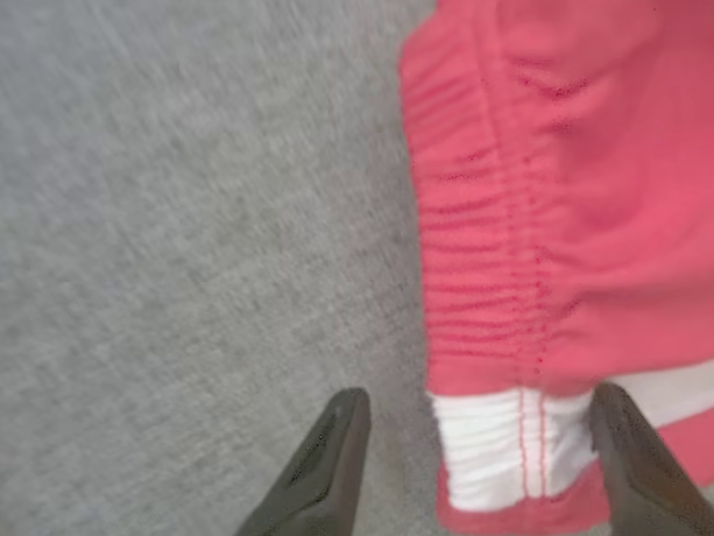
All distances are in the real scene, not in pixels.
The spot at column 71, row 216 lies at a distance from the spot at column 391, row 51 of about 6 cm.
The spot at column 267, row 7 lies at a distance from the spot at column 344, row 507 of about 9 cm.
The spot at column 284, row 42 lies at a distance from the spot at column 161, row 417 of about 7 cm.
